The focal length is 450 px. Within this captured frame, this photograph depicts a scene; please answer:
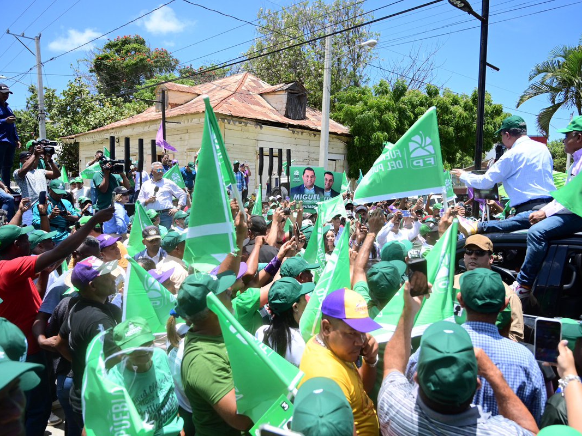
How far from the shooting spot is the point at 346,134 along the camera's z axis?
26.4m

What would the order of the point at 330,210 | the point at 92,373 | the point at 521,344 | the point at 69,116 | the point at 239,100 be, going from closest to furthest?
the point at 92,373, the point at 521,344, the point at 330,210, the point at 239,100, the point at 69,116

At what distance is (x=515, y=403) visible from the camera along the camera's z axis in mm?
2039

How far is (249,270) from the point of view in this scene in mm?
4329

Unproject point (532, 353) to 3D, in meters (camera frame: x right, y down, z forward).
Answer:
(1.43, 0.81, 2.63)

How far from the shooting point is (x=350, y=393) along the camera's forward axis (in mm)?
2268

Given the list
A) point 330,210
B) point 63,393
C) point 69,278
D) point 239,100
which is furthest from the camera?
point 239,100

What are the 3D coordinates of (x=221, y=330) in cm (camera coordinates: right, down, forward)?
(-40, 65, 259)

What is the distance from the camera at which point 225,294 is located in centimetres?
289

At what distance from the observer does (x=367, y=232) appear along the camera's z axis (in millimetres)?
5284

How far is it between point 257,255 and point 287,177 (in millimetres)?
12666

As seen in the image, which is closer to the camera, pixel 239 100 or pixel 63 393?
pixel 63 393

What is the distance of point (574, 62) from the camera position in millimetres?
16365

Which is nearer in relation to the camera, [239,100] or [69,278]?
[69,278]

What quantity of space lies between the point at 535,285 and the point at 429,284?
4.56ft

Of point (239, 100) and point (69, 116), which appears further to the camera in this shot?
point (69, 116)

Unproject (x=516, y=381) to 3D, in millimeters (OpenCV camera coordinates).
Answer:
(1178, 855, 2312)

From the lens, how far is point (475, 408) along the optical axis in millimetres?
1833

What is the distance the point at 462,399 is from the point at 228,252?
245 centimetres

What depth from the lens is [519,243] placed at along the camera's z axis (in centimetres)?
403

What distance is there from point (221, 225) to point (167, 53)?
4555 centimetres

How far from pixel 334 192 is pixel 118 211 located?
4333mm

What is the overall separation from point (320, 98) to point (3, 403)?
33.7 m
